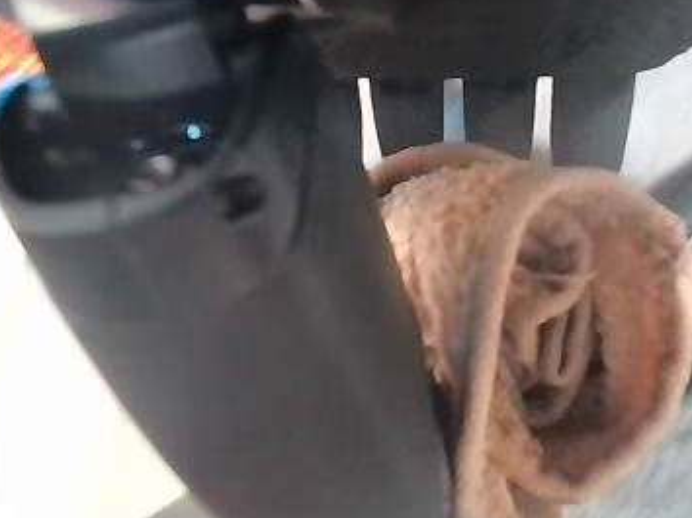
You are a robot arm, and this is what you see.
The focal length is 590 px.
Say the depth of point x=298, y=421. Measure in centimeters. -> 6.3 centimeters.
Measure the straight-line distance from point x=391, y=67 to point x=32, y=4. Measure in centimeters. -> 3.3 centimeters.
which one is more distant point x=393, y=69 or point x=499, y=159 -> Point x=499, y=159.
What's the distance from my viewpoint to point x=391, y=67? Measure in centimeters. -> 6.5 centimeters.
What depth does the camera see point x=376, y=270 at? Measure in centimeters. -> 6.2 centimeters.
